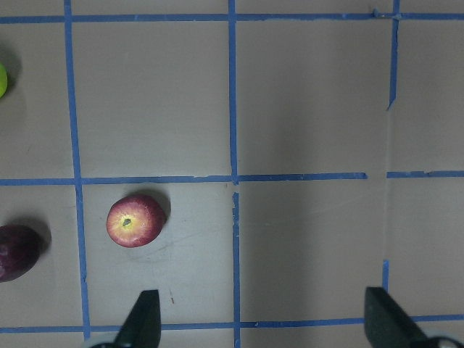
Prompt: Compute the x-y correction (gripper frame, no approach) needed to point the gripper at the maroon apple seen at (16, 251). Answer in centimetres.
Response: 31.4 left, then 8.0 down

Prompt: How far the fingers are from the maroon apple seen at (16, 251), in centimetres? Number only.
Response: 43.5

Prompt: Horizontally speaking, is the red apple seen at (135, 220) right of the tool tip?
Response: No

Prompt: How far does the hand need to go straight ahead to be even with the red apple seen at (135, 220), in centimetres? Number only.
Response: 29.4

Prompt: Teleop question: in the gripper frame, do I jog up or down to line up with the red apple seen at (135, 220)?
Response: down

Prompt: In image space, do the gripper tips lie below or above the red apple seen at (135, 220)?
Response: Below

